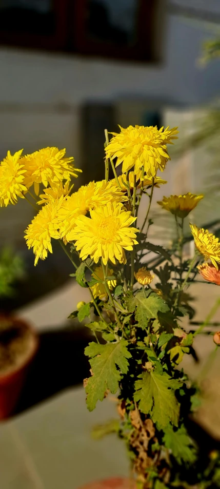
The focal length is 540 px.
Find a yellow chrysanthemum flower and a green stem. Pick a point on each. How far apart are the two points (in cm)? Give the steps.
Yellow chrysanthemum flower: pixel (141, 148), depth ≈ 47.5 cm
Green stem: pixel (110, 295), depth ≈ 51.8 cm
Gap in the image plane ≈ 13.5 cm
Depth gap = 51.8 - 47.5 = 4.3 cm
Straight-line distance = √(gap in the image plane² + depth gap²) = √(13.5² + 4.3²) = 14.2 cm
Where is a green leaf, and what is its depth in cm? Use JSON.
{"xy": [105, 369], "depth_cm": 50.4}
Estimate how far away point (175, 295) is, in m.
0.57
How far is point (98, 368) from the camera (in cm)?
51.1
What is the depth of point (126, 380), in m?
0.55
